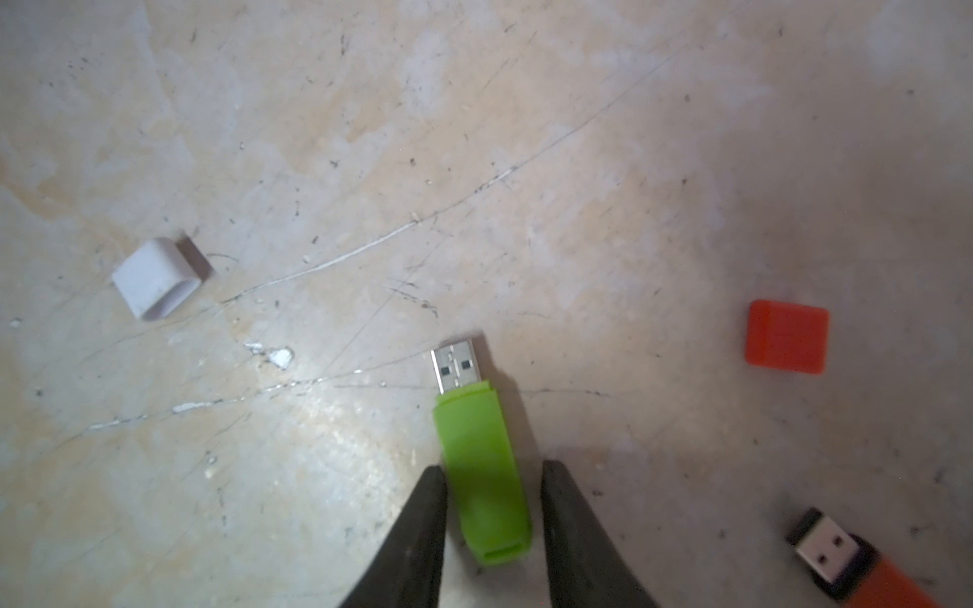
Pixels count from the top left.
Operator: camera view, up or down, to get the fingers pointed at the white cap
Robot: up
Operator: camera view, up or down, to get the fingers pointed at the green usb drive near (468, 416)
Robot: up
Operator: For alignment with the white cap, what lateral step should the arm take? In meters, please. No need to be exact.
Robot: left by 0.10
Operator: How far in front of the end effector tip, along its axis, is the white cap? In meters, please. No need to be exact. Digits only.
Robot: 0.03
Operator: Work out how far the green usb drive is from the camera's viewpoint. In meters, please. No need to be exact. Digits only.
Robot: 0.09
